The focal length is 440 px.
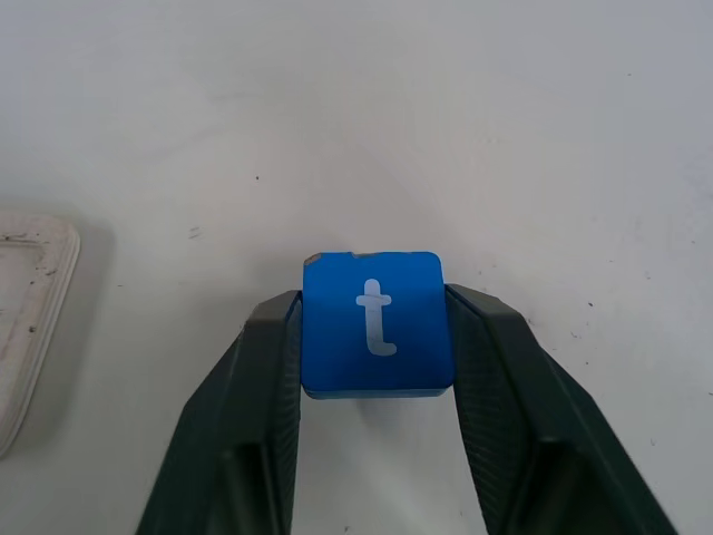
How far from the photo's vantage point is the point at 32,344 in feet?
0.345

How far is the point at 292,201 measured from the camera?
0.135 meters

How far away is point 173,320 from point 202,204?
1.47 inches

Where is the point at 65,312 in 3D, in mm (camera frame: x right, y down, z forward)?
(-75, 12, 114)

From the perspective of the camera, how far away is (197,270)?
12.3 cm

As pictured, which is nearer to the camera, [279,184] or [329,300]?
[329,300]

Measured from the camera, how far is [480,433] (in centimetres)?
7.3

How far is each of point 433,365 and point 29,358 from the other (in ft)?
0.310

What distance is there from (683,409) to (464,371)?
7.0cm

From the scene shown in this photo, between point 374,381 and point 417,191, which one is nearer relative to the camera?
point 374,381

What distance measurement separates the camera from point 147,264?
0.123m

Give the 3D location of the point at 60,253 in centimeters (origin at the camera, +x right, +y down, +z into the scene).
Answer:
(-7.8, -0.4, 11.7)

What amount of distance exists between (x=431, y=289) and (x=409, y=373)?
0.019 m

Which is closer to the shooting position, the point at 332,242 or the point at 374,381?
the point at 374,381

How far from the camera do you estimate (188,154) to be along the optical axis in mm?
142

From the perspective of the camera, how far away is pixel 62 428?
100 millimetres

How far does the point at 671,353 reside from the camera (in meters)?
0.117

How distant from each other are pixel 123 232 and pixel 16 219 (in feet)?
0.090

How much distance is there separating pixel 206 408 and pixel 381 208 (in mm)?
87

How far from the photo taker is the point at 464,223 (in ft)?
0.438

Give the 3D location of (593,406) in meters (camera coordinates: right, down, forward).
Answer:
(0.035, 0.020, 0.063)
